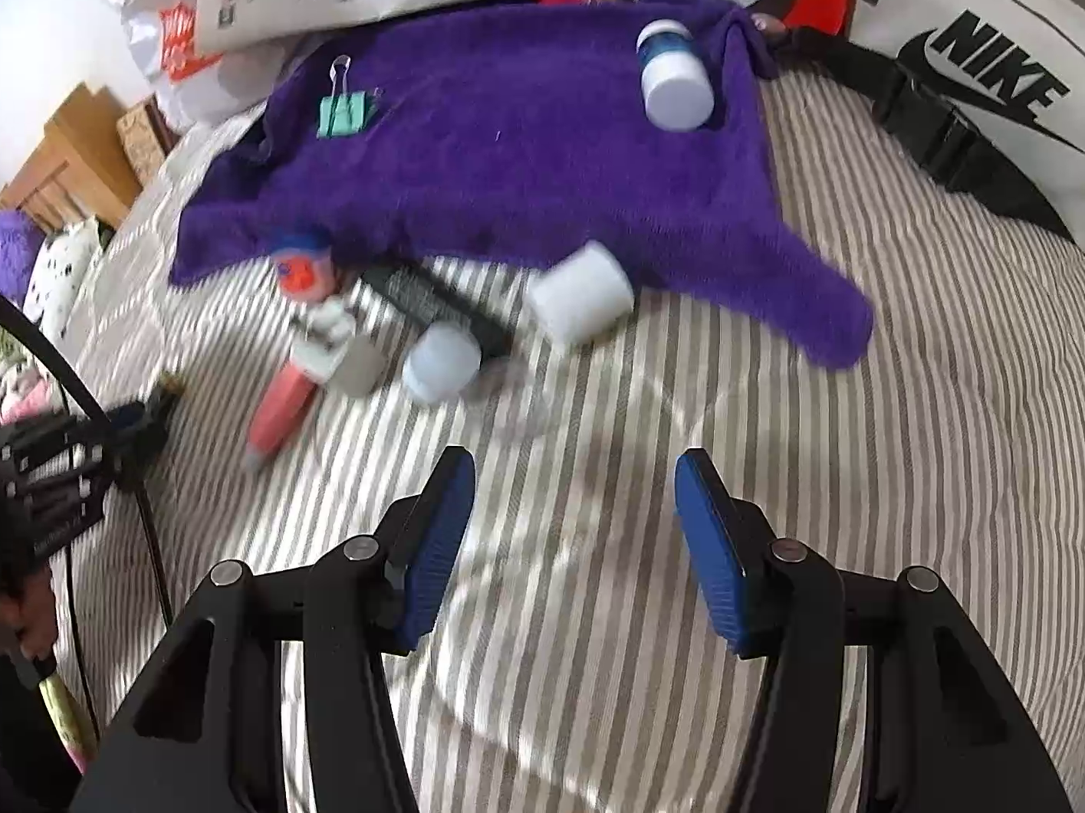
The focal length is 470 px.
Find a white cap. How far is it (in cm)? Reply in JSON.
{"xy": [443, 361], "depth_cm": 15.7}
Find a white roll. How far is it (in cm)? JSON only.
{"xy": [584, 296], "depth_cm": 16.0}
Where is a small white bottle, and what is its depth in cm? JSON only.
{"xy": [678, 95], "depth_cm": 21.1}
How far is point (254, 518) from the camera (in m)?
0.158
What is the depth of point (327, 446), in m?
0.172
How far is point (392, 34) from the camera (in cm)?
29.4
